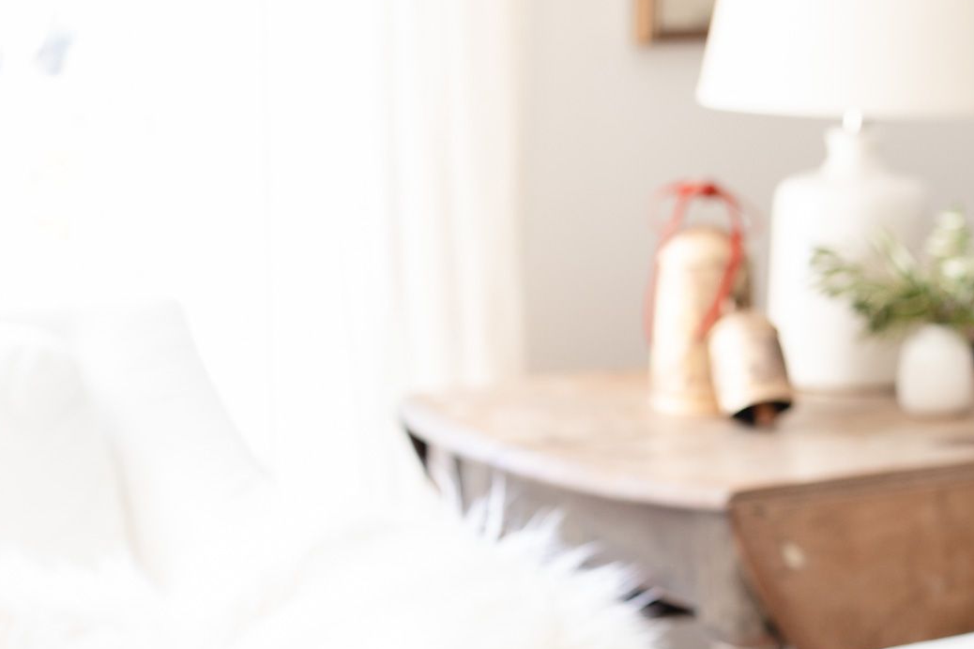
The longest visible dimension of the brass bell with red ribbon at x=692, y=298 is 0.24 m.
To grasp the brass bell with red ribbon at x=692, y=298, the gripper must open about 0.10 m.
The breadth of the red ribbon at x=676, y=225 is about 0.09 m.
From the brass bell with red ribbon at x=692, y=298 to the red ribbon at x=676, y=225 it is 0.15 m.
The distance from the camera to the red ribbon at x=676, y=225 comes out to 2.84 m.
